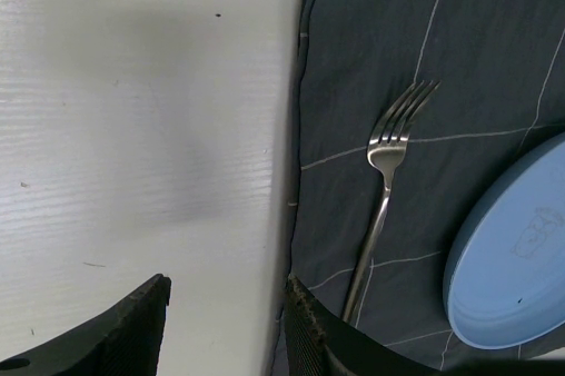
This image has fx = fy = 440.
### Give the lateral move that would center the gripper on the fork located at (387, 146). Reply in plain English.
Around 8.9 centimetres to the right.

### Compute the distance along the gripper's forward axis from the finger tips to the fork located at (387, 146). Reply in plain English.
Something like 11.6 centimetres.

